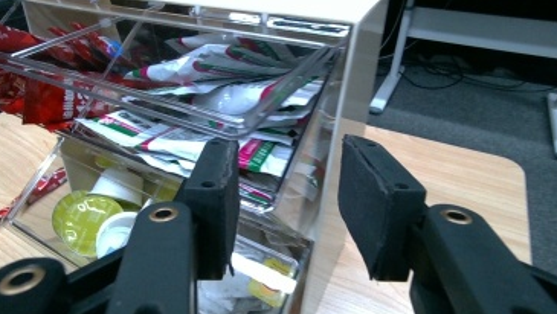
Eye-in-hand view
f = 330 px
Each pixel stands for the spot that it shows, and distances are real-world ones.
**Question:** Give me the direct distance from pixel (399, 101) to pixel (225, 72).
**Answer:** approx. 1.68 metres

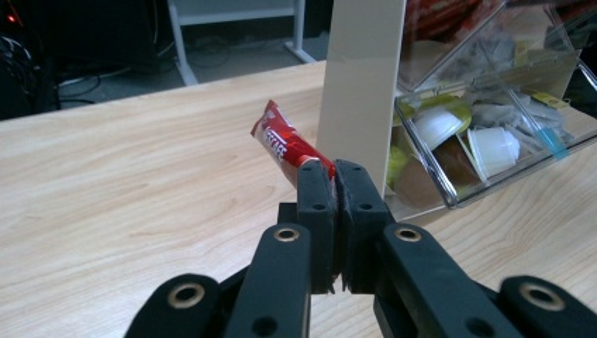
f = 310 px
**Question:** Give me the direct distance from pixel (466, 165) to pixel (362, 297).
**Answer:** approx. 0.14 metres

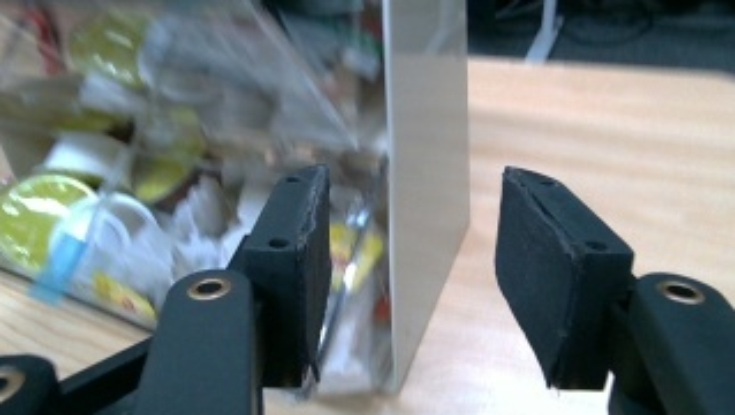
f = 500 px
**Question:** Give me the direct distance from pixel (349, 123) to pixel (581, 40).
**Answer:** approx. 1.84 metres

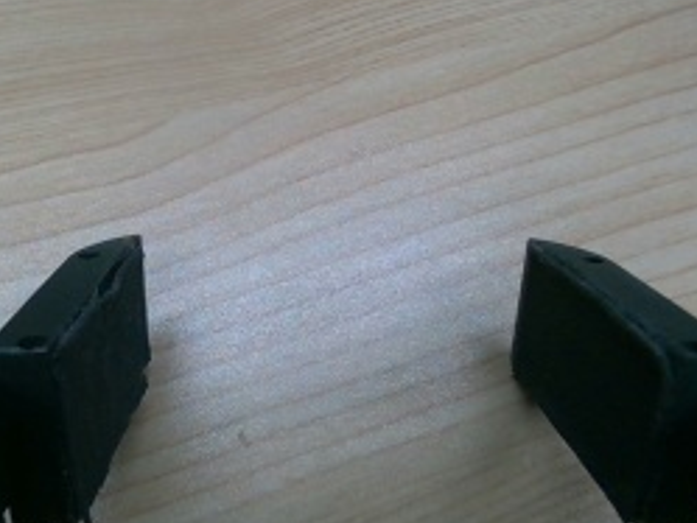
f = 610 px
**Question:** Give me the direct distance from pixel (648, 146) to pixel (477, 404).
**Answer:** approx. 0.07 metres

